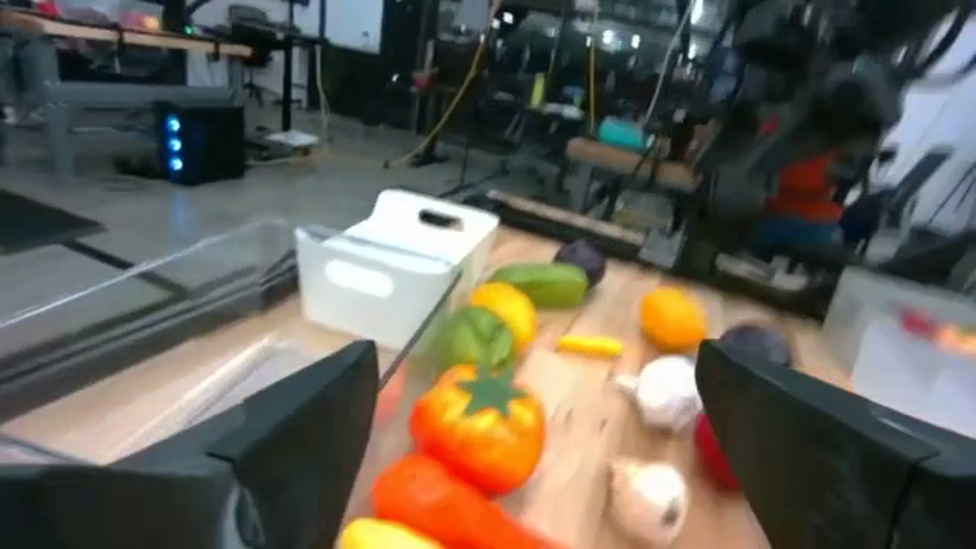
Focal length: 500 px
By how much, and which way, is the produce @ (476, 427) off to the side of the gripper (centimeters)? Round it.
left by 2 centimeters
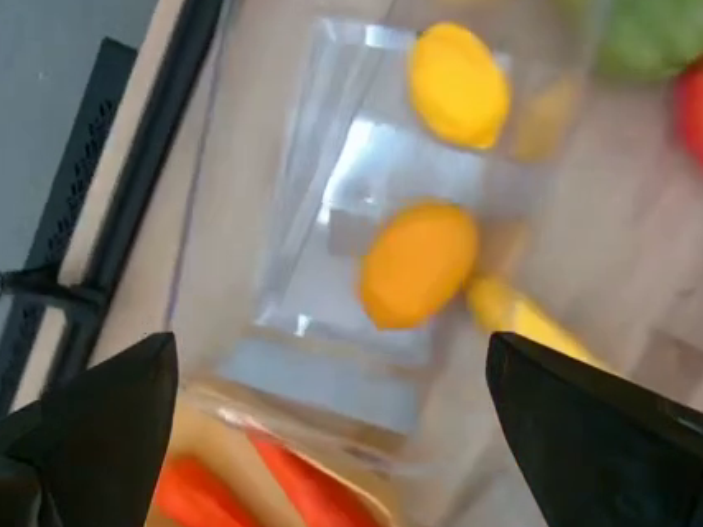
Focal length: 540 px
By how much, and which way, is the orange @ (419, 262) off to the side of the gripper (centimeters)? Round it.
right by 6 centimeters
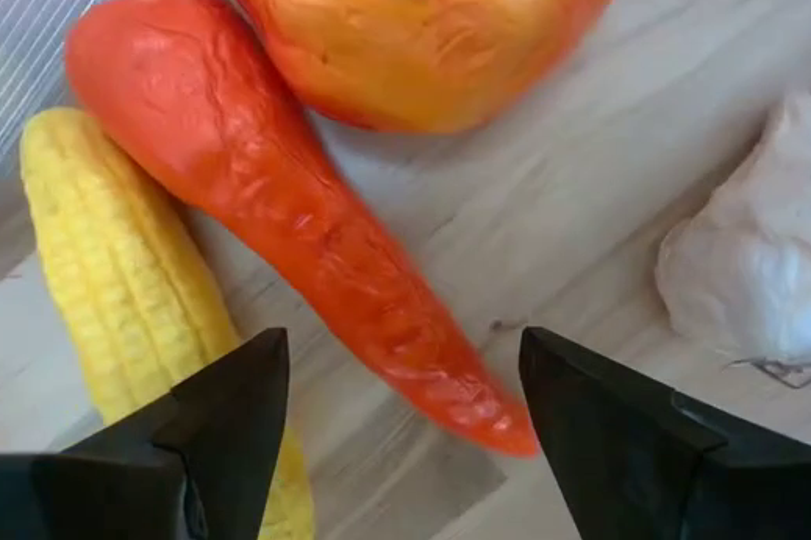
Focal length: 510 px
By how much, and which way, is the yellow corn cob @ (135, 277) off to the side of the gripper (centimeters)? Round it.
left by 6 centimeters
